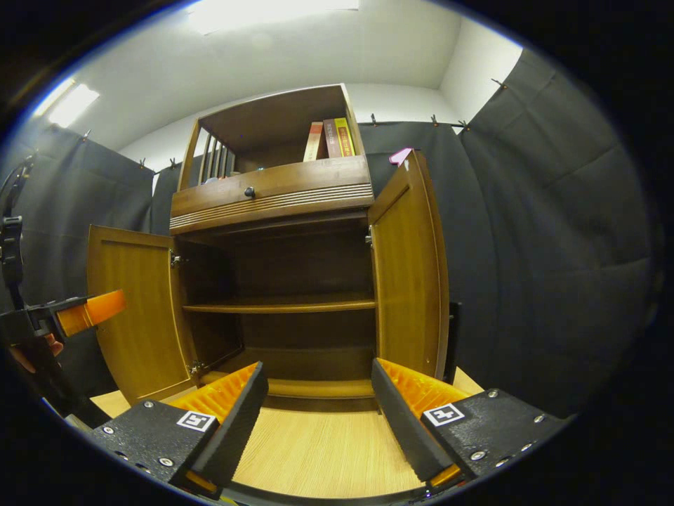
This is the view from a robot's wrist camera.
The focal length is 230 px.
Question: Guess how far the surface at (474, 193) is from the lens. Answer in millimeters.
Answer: 956

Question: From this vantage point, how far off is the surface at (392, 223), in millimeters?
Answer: 344

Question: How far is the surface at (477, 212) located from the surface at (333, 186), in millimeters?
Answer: 829

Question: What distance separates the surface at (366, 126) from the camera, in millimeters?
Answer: 1098

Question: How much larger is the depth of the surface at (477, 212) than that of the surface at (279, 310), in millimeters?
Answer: 438

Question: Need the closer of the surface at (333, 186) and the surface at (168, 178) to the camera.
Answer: surface at (333, 186)

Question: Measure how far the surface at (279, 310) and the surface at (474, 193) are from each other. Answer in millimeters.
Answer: 1081

